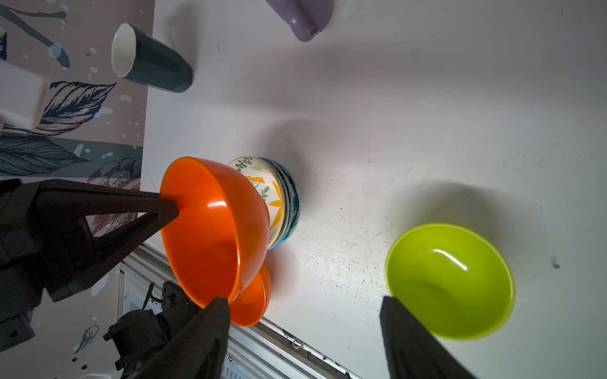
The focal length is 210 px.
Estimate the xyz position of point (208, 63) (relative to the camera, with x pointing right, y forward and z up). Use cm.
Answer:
(-19.1, 42.4, 23.2)

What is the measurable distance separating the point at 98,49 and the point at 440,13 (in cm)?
67.2

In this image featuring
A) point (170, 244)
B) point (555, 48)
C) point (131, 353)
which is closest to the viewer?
point (170, 244)

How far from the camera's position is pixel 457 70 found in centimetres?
24.9

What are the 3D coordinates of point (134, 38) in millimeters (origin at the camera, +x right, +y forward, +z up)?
(-284, 356, 234)

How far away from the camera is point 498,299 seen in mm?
202

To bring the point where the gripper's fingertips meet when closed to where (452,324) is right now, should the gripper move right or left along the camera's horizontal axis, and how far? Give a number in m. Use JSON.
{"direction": "right", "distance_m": 0.156}

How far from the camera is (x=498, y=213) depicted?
23.7cm

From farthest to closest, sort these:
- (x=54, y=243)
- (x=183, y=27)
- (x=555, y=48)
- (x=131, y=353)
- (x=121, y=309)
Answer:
(x=121, y=309) → (x=183, y=27) → (x=131, y=353) → (x=555, y=48) → (x=54, y=243)

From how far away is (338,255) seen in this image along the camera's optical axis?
32.0cm

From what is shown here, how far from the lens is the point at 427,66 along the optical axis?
10.30 inches

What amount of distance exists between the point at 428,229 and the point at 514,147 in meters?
0.126

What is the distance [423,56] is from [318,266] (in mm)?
304

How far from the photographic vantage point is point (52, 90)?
0.436 m

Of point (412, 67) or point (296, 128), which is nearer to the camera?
point (412, 67)

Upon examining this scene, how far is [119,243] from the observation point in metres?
0.154

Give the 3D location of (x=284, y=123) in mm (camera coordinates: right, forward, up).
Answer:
(-31, 351, 99)

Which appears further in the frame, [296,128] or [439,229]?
[296,128]

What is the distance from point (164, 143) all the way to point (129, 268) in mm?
347

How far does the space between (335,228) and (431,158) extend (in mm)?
153

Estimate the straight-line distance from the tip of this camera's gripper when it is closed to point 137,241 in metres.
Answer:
0.144

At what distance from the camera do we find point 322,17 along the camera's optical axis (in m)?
0.292

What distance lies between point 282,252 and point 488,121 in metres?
0.324

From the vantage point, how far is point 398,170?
0.280m

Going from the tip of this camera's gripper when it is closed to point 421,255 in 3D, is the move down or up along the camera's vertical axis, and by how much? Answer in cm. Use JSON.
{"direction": "down", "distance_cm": 2.6}

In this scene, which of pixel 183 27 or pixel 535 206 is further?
pixel 183 27

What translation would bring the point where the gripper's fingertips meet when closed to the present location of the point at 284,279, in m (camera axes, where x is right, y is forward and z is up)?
(-0.034, 0.268, -0.095)
